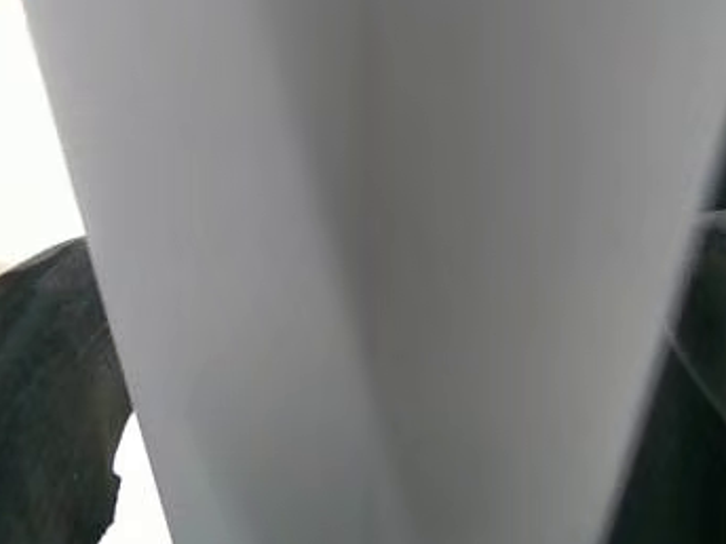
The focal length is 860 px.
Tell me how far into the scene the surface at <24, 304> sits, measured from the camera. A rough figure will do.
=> 7 cm
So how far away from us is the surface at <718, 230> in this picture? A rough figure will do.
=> 8 cm
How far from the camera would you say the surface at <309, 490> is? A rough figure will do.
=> 6 cm
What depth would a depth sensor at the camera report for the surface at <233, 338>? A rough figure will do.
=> 6 cm
